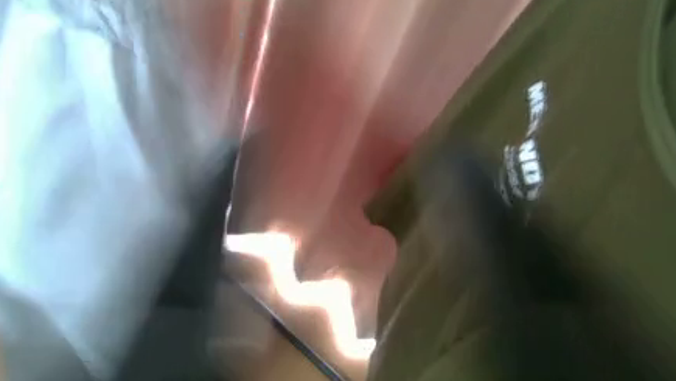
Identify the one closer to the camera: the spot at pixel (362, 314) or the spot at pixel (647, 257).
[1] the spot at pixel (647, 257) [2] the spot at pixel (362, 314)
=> 1
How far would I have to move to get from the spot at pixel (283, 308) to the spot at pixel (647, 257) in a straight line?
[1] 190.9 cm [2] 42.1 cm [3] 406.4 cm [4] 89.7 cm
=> 4
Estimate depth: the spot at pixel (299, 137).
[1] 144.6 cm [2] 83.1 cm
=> 2
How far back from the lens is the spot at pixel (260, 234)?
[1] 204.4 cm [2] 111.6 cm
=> 2
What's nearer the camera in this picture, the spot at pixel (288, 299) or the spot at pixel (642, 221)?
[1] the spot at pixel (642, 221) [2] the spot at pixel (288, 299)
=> 1
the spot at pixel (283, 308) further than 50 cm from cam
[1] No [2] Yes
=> 2
